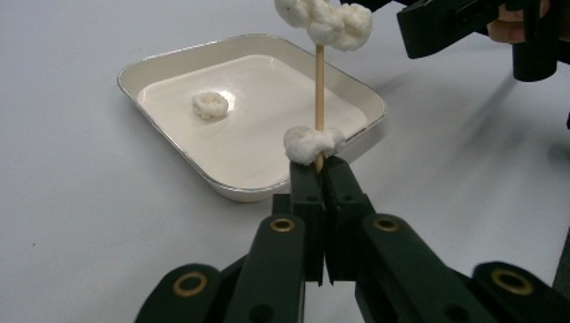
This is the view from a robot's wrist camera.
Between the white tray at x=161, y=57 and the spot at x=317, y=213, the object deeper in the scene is the white tray at x=161, y=57.
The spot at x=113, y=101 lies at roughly 20.2 centimetres from the camera.
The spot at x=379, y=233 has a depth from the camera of 6.5 centimetres.
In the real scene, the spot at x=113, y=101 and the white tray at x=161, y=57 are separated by 4.8 centimetres, point to point.
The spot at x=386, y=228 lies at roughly 6.7 centimetres from the camera.
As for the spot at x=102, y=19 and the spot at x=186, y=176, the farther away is the spot at x=102, y=19.
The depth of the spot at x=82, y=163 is 16.0 centimetres.
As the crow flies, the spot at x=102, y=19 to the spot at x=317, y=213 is 32.6 centimetres.
